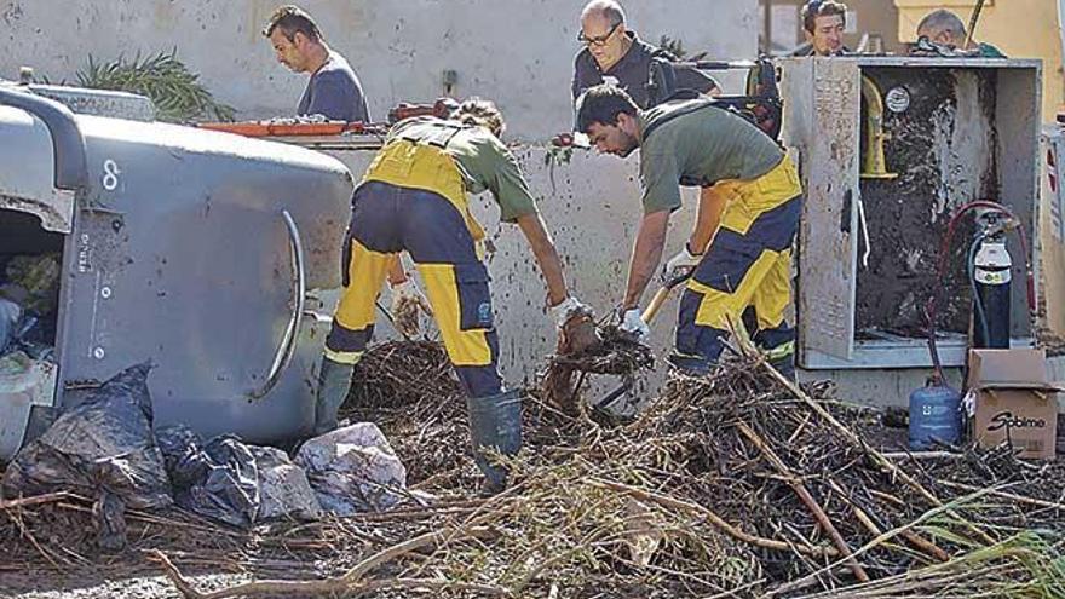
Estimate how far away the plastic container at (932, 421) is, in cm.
672.3
